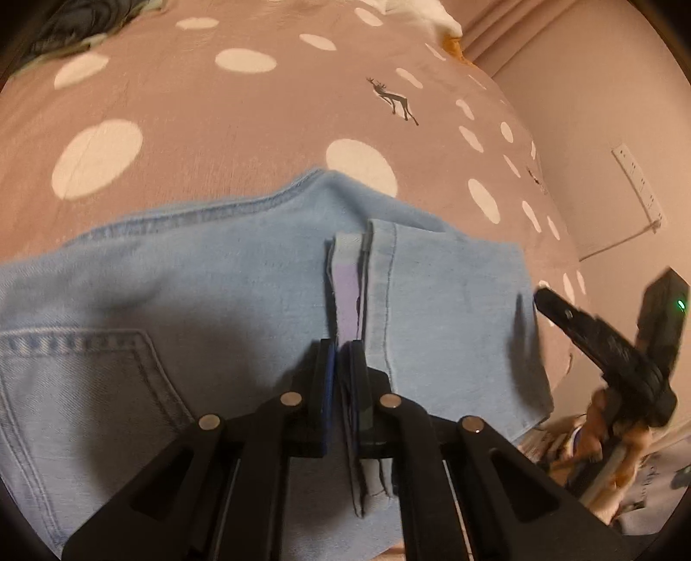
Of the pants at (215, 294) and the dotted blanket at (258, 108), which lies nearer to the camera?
the pants

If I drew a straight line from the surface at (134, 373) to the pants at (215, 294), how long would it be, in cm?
About 4.8cm.

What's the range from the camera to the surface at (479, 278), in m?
It's about 0.192m away.

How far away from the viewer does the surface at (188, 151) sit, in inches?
5.0in.

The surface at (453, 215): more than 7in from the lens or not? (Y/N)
Y

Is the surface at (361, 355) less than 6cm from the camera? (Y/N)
N

